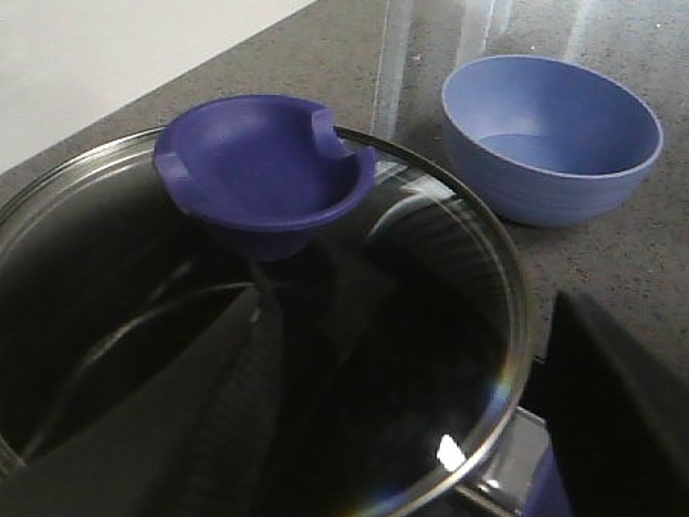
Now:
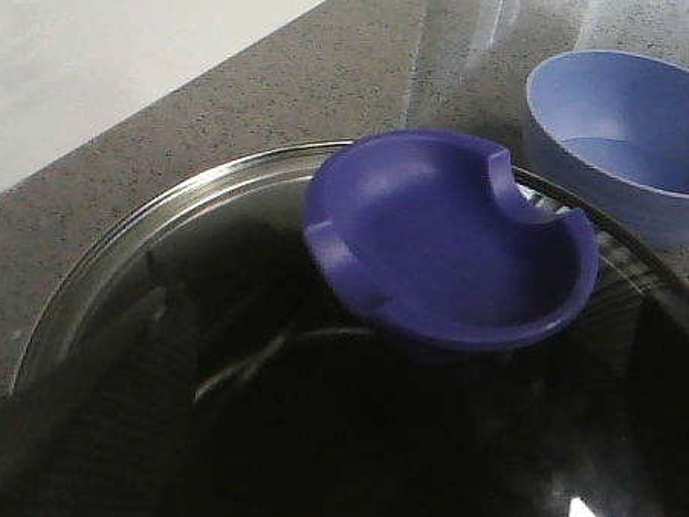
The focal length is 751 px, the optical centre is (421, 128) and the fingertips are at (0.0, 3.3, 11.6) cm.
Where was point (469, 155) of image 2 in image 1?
[297, 112]
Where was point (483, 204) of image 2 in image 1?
[306, 148]
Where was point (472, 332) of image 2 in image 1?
[268, 220]
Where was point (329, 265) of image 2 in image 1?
[172, 178]
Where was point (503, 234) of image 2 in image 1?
[317, 168]
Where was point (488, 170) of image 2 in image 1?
[311, 123]
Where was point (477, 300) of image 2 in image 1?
[281, 204]
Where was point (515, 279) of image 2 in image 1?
[316, 192]
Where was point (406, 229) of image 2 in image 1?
[242, 162]
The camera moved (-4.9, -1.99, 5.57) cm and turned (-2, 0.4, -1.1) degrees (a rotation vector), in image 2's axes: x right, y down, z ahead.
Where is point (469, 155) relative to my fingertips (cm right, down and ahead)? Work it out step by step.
Match in image 1: (297, 112)
Lens distortion: small
Without the rotation = (297, 112) rotated by (2, -0.4, 1.1) degrees = (292, 83)
Parallax in x = 292 - 469 = -177 px
Pixels from centre = 292 - 421 = -129 px
Depth = (focal length * move right - pixels from centre * move ahead) / parallax = (751 * (-4.9) - (-129) * 5.57) / (-177) = (-3679.9 - (-718.53)) / (-177) = -2961.37 / (-177) = 16.7 cm
Right of the camera = (x - centre x) * depth / focal length = (469 - 421) * 16.7 / 751 = 1.1 cm
Down from the camera = (y - centre y) * depth / focal length = (155 - 128) * 16.7 / 751 = 0.6 cm
Offset = (right, down, depth) - fingertips = (1.1, 0.6, 16.7) - (0.0, 3.3, 11.6) = (1.1, -2.7, 5.1) cm
Between the fingers? no
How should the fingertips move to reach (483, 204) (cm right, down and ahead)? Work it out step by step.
Match in image 1: (306, 148)
Lens distortion: small
Without the rotation = (306, 148) rotated by (2, -0.4, 1.1) degrees = (301, 120)
Parallax in x = 301 - 483 = -182 px
Pixels from centre = 301 - 421 = -120 px
Depth = (focal length * move right - pixels from centre * move ahead) / parallax = (751 * (-4.9) - (-120) * 5.57) / (-182) = (-3679.9 - (-668.4)) / (-182) = -3011.5 / (-182) = 16.5 cm
Right of the camera = (x - centre x) * depth / focal length = (483 - 421) * 16.5 / 751 = 1.4 cm
Down from the camera = (y - centre y) * depth / focal length = (204 - 128) * 16.5 / 751 = 1.7 cm
Offset = (right, down, depth) - fingertips = (1.4, 1.7, 16.5) - (0.0, 3.3, 11.6) = (1.4, -1.6, 4.9) cm
Between the fingers? no
